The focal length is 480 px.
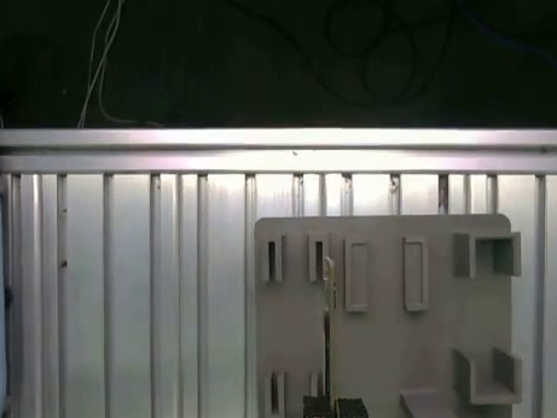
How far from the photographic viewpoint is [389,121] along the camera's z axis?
47.71 inches

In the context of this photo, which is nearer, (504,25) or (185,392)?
(185,392)

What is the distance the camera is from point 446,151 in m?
0.391

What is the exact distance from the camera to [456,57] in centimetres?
120.9

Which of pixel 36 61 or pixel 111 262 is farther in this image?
pixel 36 61

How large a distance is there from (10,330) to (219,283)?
0.600 ft

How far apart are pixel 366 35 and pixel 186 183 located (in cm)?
96.9

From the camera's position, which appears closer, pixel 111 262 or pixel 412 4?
pixel 111 262

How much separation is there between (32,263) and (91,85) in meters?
0.978

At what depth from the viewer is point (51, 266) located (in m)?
0.408

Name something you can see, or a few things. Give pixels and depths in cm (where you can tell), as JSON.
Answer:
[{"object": "grey slotted fixture plate", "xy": [382, 337], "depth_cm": 38.0}, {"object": "ram", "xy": [328, 324]}, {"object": "slatted table", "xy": [135, 301], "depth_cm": 40.3}]

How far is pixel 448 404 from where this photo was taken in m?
0.374

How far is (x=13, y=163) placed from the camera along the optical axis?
41.4 cm

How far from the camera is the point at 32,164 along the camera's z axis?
413 millimetres

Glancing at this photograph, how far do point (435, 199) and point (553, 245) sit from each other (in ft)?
0.344

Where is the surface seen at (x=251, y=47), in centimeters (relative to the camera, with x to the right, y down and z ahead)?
(-6.6, -41.0, 124.5)

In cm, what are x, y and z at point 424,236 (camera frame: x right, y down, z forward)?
(11.8, 2.2, 38.0)

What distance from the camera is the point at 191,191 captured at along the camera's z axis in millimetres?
404
